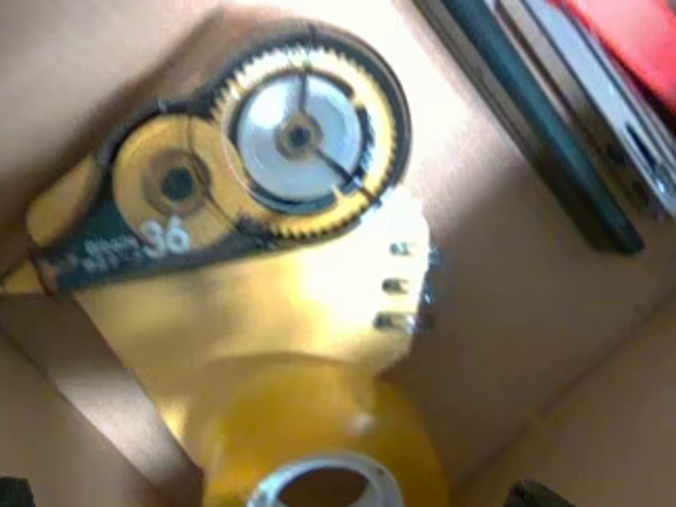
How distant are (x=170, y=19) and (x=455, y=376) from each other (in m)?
0.109

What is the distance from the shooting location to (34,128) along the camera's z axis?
13.4 cm

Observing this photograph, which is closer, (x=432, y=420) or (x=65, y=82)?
(x=65, y=82)

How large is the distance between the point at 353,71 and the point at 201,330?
0.067m

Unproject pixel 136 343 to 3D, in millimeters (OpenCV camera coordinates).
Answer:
(-48, 21, 155)

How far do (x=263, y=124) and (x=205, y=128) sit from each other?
0.012 metres

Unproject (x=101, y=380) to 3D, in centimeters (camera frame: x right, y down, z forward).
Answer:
(-6.2, 3.3, 17.0)

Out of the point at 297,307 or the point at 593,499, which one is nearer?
the point at 593,499

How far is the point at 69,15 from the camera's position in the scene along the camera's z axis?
117mm

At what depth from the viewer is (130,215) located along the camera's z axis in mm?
140

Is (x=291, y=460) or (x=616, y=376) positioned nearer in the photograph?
(x=291, y=460)

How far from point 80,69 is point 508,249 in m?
0.106

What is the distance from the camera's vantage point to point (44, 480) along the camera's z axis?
0.448 ft

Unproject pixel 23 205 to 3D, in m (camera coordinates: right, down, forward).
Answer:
(-0.076, -0.012, 0.156)

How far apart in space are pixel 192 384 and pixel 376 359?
0.142 ft

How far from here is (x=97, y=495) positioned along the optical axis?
14.8 cm

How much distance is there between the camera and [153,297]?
0.154 metres

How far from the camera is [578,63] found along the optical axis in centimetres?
15.3

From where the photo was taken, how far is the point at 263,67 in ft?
0.464

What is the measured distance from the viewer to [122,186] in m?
0.140

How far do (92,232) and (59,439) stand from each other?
0.052 metres
